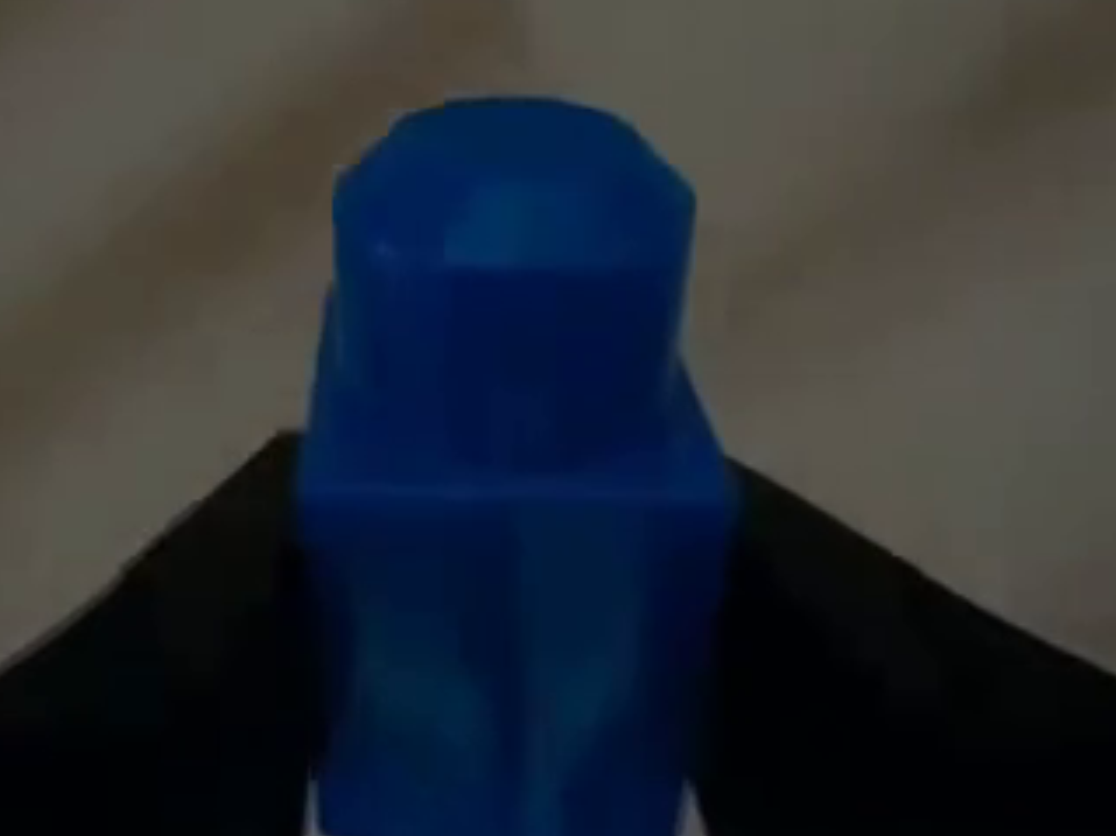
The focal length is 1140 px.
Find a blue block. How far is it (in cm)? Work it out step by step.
Position in the image: (516, 466)
Opposite edges: (299, 480), (725, 480)
Apparent size = 725 - 299 = 426 px
Real size ≈ 3.0 cm
Distance from the camera = focal length * real size / apparent size = 1140 * 3.0 / 426 = 8.0 cm
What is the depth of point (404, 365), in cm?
8.1
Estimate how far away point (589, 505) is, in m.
0.08
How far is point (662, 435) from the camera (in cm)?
8.4
